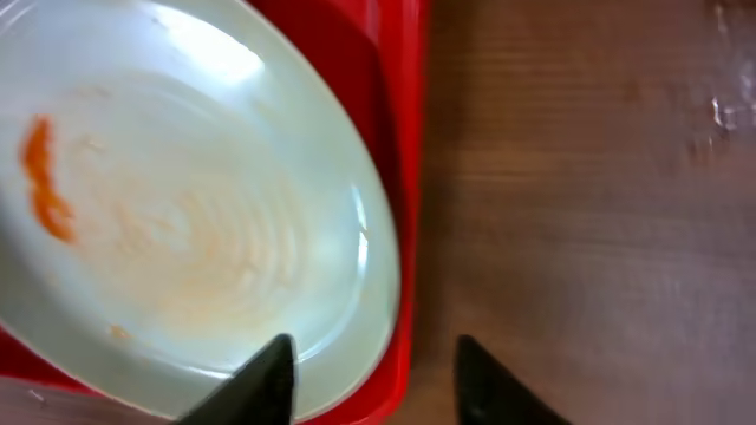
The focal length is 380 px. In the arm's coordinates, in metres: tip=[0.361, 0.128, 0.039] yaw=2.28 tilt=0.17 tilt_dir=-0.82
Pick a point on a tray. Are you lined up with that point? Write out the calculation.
Tray: at (403, 165)
Going straight down, the gripper lands at: (393, 269)
Gap right in the image ≈ 0.002 m
Gap up in the image ≈ 0.036 m
Image right, in the arm's axes = (cos(yaw), sin(yaw)) = (cos(2.28), sin(2.28)) = (-0.651, 0.759)
Image up, in the arm's axes = (-sin(yaw), cos(yaw)) = (-0.759, -0.651)
Move = gap right · image right + gap up · image up = 0.002 · (-0.651, 0.759) + 0.036 · (-0.759, -0.651) = (-0.029, -0.022) m
Target = tip + move = (0.361, 0.128) + (-0.029, -0.022) = (0.332, 0.106) m
Distance to move = √((-0.029)² + (-0.022)²) = 0.036 m
Lined up (within 0.02 m)? 0.036 ≥ 0.02, so no
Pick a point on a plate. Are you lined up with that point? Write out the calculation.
Plate: at (177, 213)
Going straight down, the gripper lands at: (393, 269)
Gap right in the image ≈ -0.083 m
Gap up in the image ≈ 0.011 m
Image right, in the arm's axes = (cos(yaw), sin(yaw)) = (cos(2.28), sin(2.28)) = (-0.651, 0.759)
Image up, in the arm's axes = (-sin(yaw), cos(yaw)) = (-0.759, -0.651)
Move = gap right · image right + gap up · image up = -0.083 · (-0.651, 0.759) + 0.011 · (-0.759, -0.651) = (0.046, -0.070) m
Target = tip + move = (0.361, 0.128) + (0.046, -0.070) = (0.407, 0.058) m
Distance to move = √(0.046² + (-0.070)²) = 0.084 m
Lined up (within 0.02 m)? 0.084 ≥ 0.02, so no
